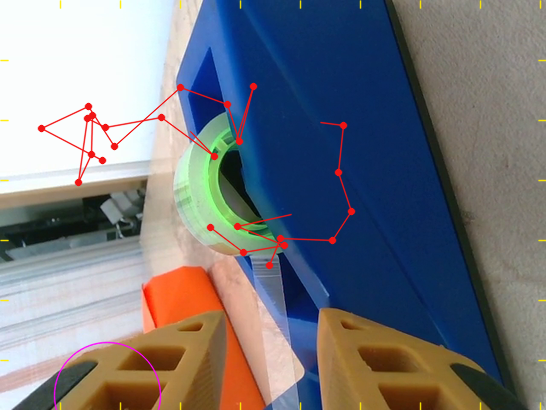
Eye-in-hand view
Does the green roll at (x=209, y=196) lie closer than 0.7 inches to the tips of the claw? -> No.
